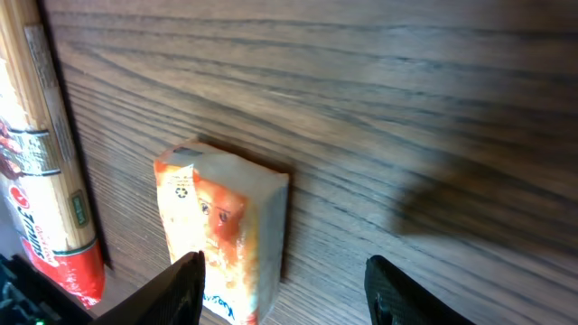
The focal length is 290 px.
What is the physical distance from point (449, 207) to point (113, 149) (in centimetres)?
17.9

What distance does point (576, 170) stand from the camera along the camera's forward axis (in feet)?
0.232

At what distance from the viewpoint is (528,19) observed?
64 millimetres

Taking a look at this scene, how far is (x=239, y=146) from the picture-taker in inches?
4.87

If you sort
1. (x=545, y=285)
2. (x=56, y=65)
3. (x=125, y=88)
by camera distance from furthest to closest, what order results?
1. (x=56, y=65)
2. (x=125, y=88)
3. (x=545, y=285)

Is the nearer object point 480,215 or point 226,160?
point 480,215

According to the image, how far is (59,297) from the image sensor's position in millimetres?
400

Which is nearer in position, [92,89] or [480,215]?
[480,215]

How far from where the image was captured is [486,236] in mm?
88

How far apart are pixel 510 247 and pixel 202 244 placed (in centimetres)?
10.5

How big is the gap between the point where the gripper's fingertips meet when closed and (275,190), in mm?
28

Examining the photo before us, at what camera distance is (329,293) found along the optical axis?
0.133 metres

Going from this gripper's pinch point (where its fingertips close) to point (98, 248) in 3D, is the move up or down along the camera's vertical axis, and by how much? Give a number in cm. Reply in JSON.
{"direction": "down", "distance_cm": 3.9}

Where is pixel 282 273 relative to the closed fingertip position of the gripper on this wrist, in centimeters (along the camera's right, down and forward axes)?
(-0.2, 2.1, 4.9)

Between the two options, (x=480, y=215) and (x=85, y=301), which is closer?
(x=480, y=215)

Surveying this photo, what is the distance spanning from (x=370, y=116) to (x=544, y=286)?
72mm

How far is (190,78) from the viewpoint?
0.122 meters

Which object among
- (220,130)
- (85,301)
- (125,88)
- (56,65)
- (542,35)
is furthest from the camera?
(85,301)

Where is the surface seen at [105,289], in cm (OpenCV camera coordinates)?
(-18.8, 13.3, 30.1)

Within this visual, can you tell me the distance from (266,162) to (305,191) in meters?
0.020

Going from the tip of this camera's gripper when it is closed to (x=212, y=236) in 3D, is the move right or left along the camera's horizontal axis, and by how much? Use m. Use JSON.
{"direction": "left", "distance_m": 0.028}

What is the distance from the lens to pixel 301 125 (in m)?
0.104

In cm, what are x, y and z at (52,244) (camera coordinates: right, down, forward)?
(-17.3, 6.2, 21.5)

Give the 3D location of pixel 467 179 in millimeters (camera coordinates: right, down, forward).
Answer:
(52, 5, 84)

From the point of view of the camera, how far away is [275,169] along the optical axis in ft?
0.389

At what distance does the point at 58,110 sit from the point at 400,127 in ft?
0.632

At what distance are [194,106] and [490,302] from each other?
132 mm
